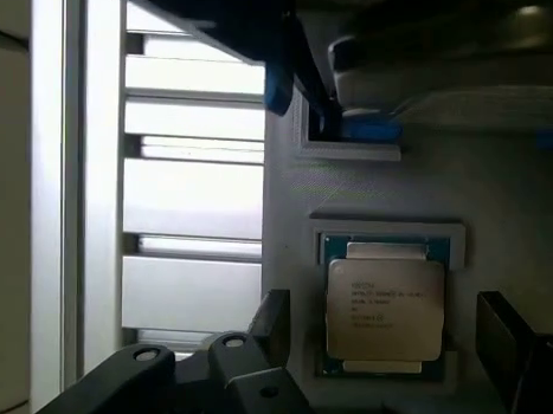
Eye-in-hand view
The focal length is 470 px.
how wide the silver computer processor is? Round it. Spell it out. Four centimetres
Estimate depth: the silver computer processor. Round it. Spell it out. Sixteen centimetres
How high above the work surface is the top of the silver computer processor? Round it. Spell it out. Two centimetres
